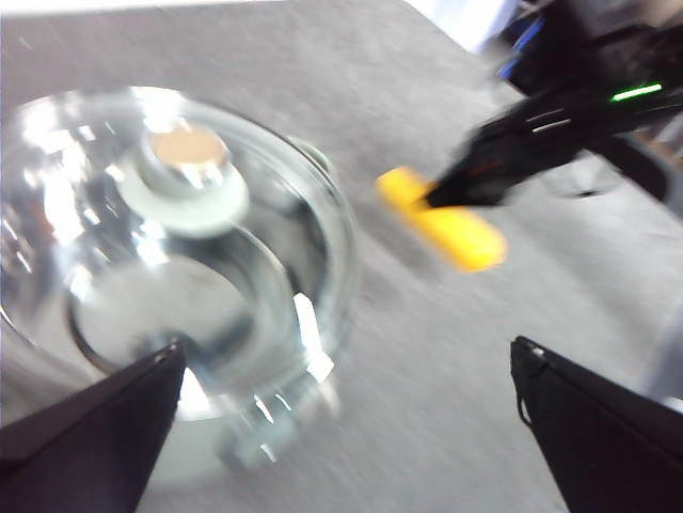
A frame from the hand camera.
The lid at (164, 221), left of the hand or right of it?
left
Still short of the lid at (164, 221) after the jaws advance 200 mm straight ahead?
no
